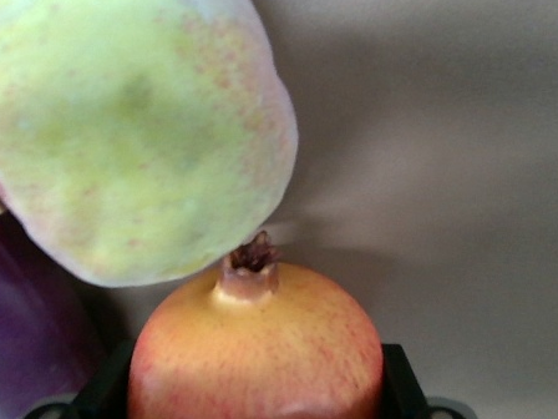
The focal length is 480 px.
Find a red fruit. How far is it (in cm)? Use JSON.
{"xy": [255, 372], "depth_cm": 11.2}
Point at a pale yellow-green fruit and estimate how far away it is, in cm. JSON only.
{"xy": [116, 100], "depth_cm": 8.8}
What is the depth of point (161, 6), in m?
0.09
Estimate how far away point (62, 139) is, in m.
0.09
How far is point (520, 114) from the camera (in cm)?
14.2
